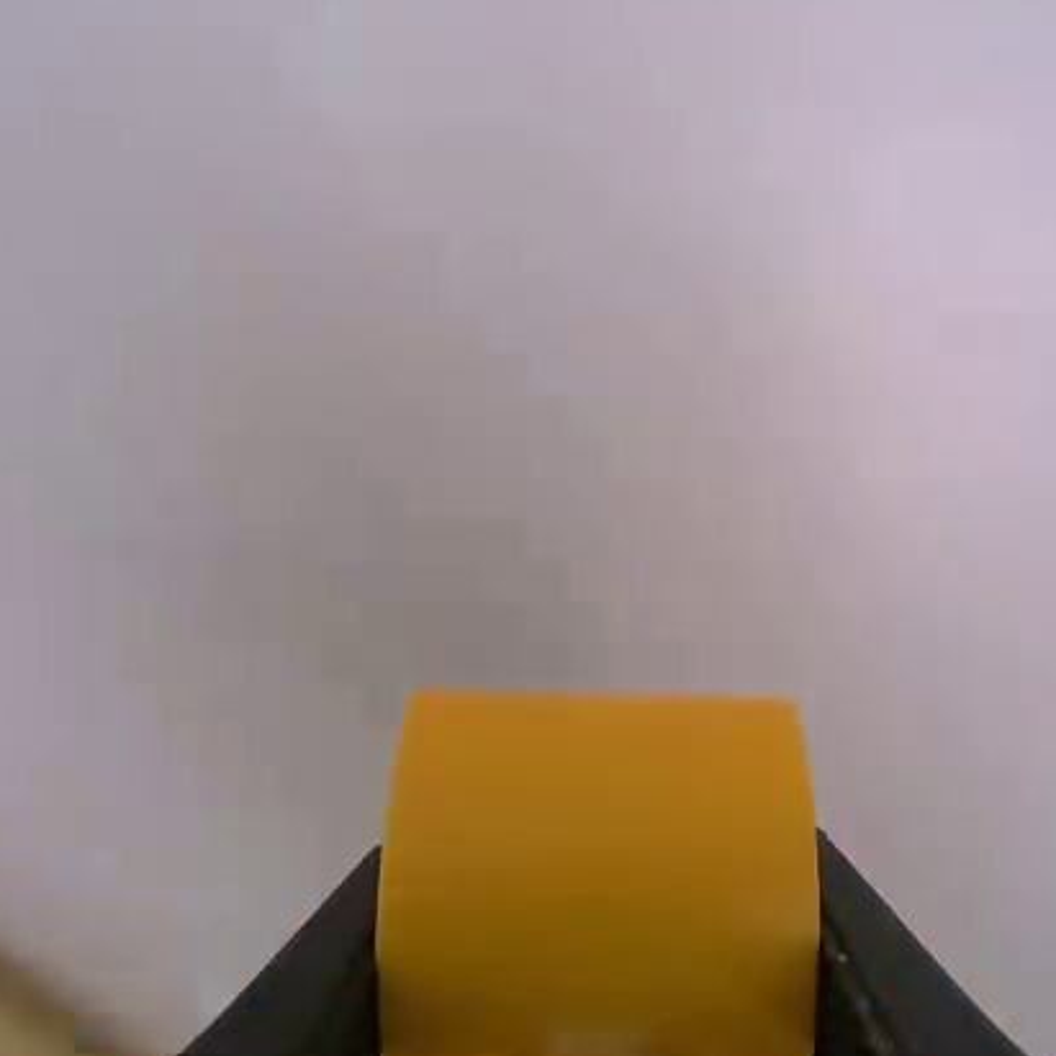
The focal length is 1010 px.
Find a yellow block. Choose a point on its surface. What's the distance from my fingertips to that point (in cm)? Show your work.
Where the fingertips would meet: at (594, 892), depth: about 9.5 cm
Yellow block: at (599, 949), depth: about 7.6 cm
Ahead = object depth - fingertip depth = 7.6 - 9.5 = -1.9 cm
Right of the fingertips: about 0.0 cm
Down from the fingertips: about -0.3 cm
Straight-line distance = sqrt(ahead^2 + right^2 + down^2) = sqrt((-1.9)^2 + 0.0^2 + (-0.3)^2) = 1.9 cm
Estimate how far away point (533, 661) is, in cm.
16.1
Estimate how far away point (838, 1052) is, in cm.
6.7
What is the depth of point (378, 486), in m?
0.158
